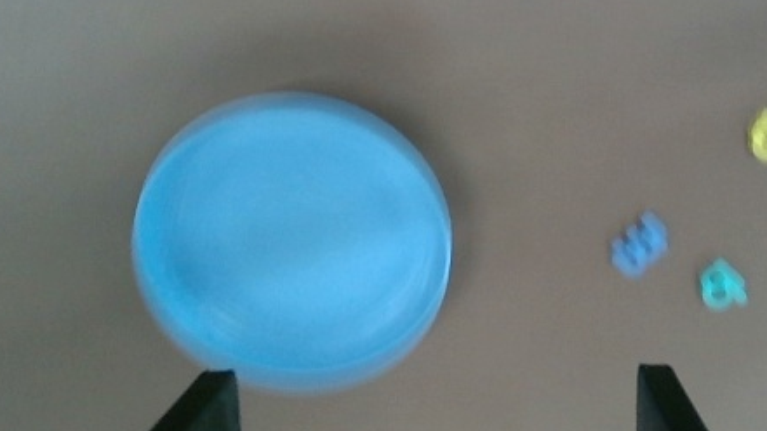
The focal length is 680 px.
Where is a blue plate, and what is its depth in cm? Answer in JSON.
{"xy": [294, 223], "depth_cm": 43.9}
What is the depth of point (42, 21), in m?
0.397
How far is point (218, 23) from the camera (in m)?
0.404
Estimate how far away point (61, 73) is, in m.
0.406
